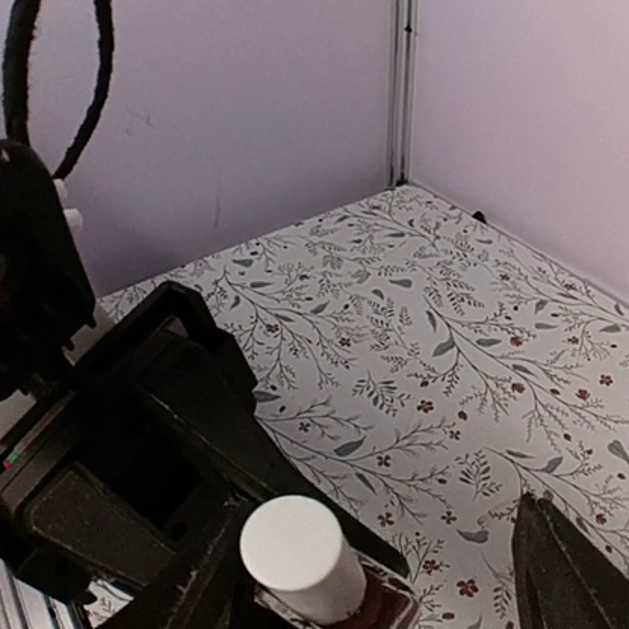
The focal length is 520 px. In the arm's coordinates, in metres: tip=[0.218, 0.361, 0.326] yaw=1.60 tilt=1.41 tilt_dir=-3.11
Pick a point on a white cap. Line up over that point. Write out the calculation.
White cap: at (295, 554)
Spot straight below the gripper: (383, 561)
Gap right in the picture ≈ -0.012 m
Gap up in the picture ≈ -0.017 m
Picture right, in the arm's axes = (cos(yaw), sin(yaw)) = (cos(1.60), sin(1.60)) = (-0.029, 1.000)
Picture up, in the arm's axes = (-sin(yaw), cos(yaw)) = (-1.000, -0.029)
Move = gap right * picture right + gap up * picture up = -0.012 * (-0.029, 1.000) + (-0.017) * (-1.000, -0.029) = (0.017, -0.012) m
Goal = tip + move = (0.218, 0.361) + (0.017, -0.012) = (0.235, 0.349) m
Length of the move = sqrt(0.017^2 + (-0.012)^2) = 0.021 m
Lined up to begin with (within 0.02 m)? 0.021 >= 0.02, so no
